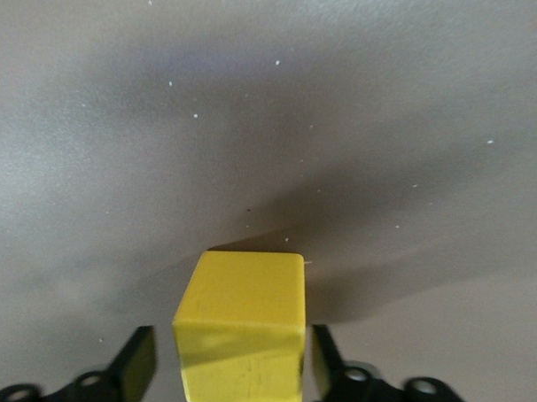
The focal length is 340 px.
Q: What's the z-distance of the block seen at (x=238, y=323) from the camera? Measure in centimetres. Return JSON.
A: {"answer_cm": 13.9}
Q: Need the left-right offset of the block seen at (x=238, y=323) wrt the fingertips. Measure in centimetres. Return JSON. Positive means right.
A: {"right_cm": 0.4}
